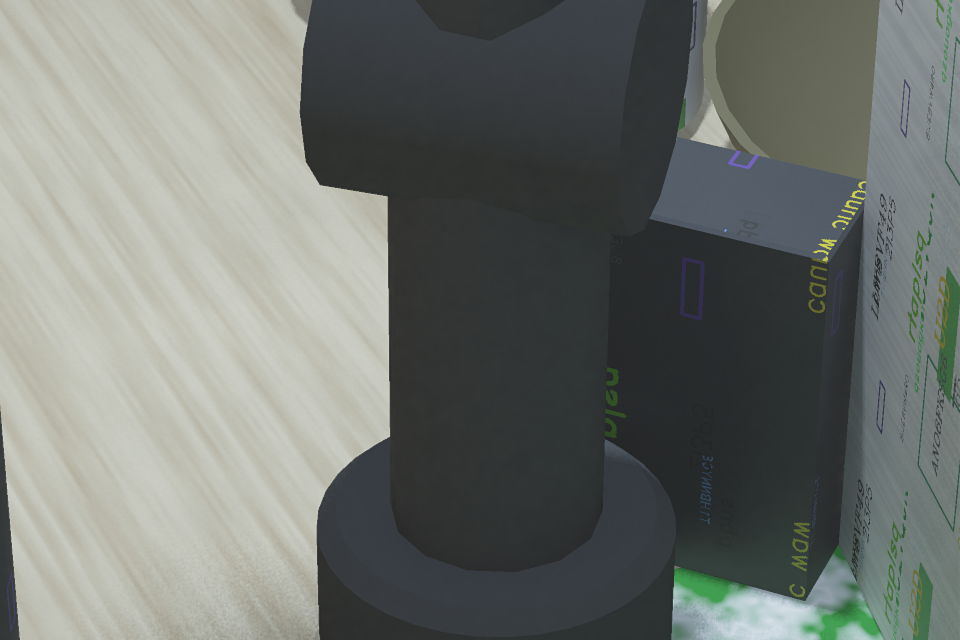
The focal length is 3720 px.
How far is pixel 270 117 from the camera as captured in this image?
944mm

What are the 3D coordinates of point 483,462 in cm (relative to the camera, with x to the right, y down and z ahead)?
(0.1, 2.7, 71.7)

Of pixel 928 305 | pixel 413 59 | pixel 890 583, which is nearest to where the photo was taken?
pixel 413 59

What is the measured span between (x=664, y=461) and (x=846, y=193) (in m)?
0.07

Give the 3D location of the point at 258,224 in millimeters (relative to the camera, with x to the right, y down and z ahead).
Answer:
(-54, -23, 903)

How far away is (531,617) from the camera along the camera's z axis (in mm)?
723

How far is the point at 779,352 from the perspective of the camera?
2.454 ft

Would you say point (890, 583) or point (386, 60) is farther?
point (890, 583)

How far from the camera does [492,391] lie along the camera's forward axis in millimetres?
708

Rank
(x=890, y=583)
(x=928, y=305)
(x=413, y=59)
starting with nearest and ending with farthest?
(x=413, y=59)
(x=928, y=305)
(x=890, y=583)

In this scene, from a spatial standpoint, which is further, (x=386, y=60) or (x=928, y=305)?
(x=928, y=305)

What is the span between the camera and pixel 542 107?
26.07 inches

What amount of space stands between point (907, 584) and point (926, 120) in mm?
103

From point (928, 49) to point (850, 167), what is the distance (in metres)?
0.22

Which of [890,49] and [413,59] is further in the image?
[890,49]

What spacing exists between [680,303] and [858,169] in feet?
0.56

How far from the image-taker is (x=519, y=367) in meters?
0.70

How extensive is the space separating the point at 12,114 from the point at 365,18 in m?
0.29

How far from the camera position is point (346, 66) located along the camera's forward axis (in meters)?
0.67

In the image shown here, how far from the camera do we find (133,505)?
811mm

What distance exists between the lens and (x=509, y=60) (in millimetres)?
662

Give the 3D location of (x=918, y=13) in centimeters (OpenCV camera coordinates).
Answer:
(8.2, -5.7, 69.7)

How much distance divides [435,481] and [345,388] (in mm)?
126
